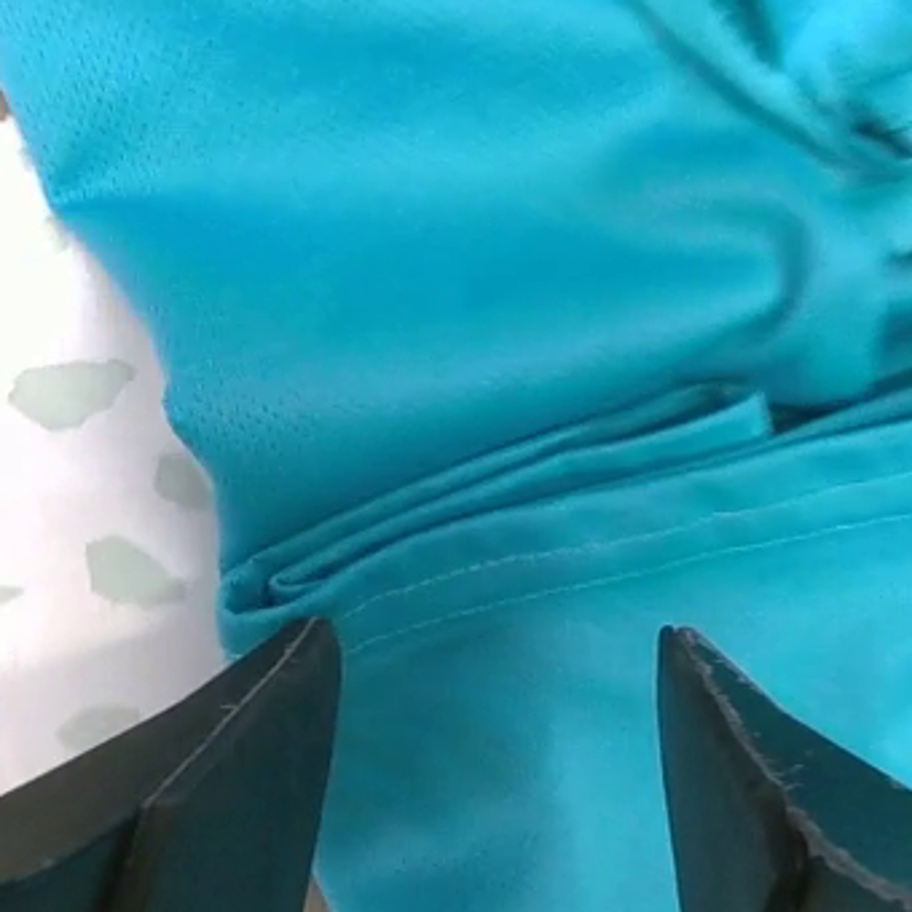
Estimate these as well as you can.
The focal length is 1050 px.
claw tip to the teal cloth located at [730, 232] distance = 8.0cm
